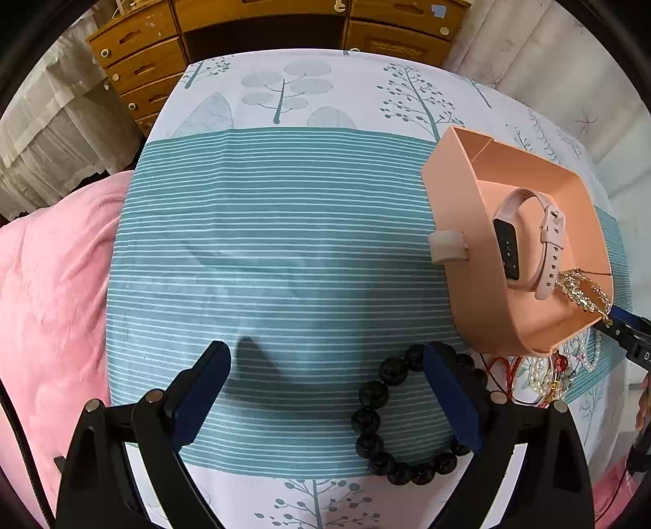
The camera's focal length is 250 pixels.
**Give me the range from the camera to the surface at column 243, row 327. Report lengths in millimeters. A rough figure will do. Leave out the unit.**
128

**Taking the surface at column 185, row 442 as the reference, how far behind it is the surface at column 238, row 351 in depth, in millimeters? A rough figure will do. Leave out the unit.**
64

**How far into the scene is the surface at column 219, row 247, counting from the camera, in millimeters? A rough figure will do. Leave out the unit.**
136

**camera to the surface at column 312, row 176 distance pls
Report lengths in millimeters. A rough figure will do. Leave out the unit.**
150

**I'm trying to figure out how much farther back the surface at column 369, row 74 is than the surface at column 427, row 313. Any idea, in millimeters? A rough figure will do. Leave out the unit.**
47

**I'm wondering how far the surface at column 243, row 327 is from the surface at column 185, row 442. Report lengths in millimeters. A rough figure will do. Leave out the unit.**
72

